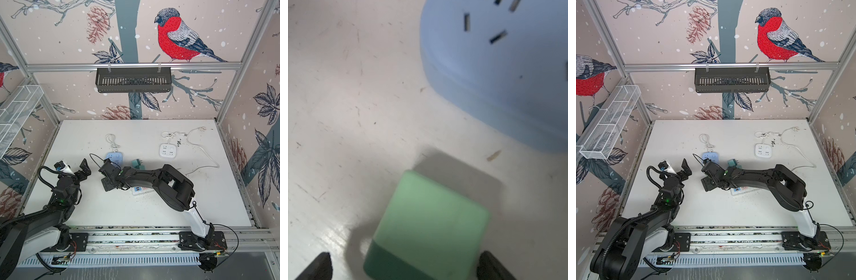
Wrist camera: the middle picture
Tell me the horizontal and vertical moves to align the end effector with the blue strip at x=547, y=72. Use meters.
right: 0.055; up: 0.080
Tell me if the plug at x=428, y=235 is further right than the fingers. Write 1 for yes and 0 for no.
1
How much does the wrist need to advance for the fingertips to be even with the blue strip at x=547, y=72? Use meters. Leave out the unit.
0.016
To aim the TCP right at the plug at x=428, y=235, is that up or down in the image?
up
